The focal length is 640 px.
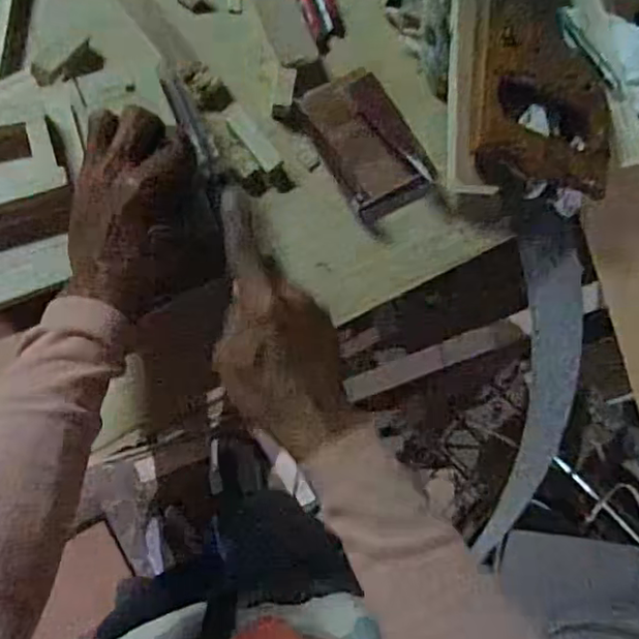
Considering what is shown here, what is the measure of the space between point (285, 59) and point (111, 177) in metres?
0.205

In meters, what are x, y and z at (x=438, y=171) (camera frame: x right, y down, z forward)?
(0.091, -0.116, 0.518)

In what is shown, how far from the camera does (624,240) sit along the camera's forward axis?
668 millimetres

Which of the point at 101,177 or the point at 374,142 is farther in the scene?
the point at 374,142

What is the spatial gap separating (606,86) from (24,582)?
51.9 centimetres

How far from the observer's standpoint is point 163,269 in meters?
0.409

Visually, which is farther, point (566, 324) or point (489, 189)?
point (566, 324)

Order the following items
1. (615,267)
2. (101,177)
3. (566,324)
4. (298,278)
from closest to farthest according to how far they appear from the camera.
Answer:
1. (101,177)
2. (298,278)
3. (566,324)
4. (615,267)

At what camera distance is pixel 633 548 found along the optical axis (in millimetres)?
958

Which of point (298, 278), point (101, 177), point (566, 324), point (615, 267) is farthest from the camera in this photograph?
point (615, 267)

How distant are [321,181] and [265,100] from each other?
0.256 ft

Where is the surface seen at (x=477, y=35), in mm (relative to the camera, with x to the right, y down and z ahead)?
(116, -215, 506)

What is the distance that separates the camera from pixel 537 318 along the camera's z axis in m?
0.571

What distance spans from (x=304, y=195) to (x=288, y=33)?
133 millimetres

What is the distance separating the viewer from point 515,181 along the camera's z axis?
0.517 meters

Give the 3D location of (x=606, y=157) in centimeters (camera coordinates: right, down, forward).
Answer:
(21.4, -12.3, 51.8)

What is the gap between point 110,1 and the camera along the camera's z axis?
0.494 metres

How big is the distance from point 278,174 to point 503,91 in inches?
7.12

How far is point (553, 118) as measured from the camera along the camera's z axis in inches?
20.69

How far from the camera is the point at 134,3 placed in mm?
501

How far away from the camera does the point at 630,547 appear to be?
3.144 ft

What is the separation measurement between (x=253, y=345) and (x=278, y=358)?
0.016m

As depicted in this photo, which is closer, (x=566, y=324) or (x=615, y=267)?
(x=566, y=324)
